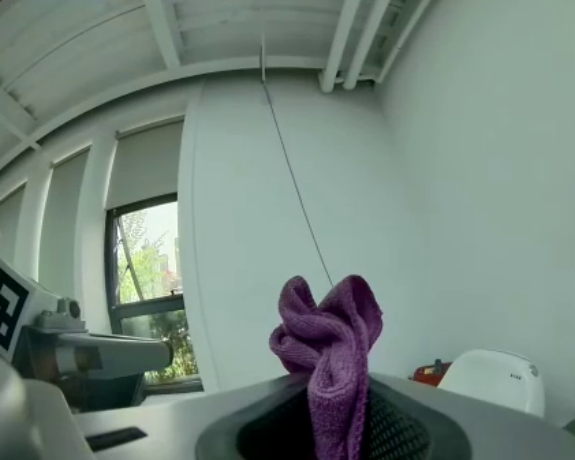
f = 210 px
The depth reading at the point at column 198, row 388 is 116.8 cm.
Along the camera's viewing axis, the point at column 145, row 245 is 152.8 cm out.
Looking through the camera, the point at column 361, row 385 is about 7.0 cm away.
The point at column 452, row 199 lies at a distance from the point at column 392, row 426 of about 127.0 cm.
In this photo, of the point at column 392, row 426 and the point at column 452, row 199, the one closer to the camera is the point at column 392, row 426.
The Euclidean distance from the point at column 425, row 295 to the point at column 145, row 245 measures 207.3 cm.
